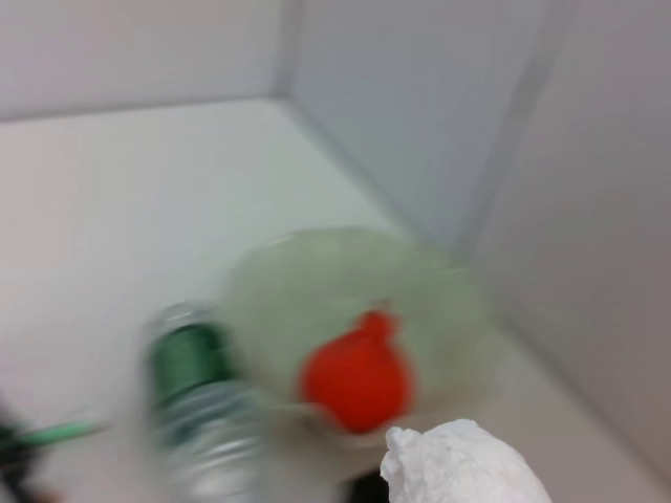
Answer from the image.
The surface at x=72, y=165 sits 27.0 inches from the camera.
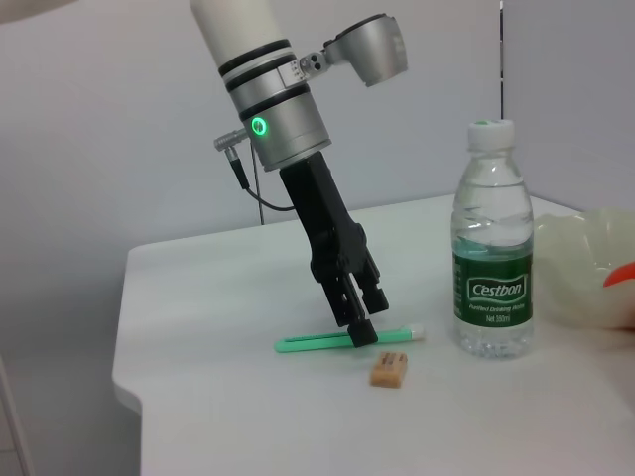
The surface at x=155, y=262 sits 30.4 inches from the camera.
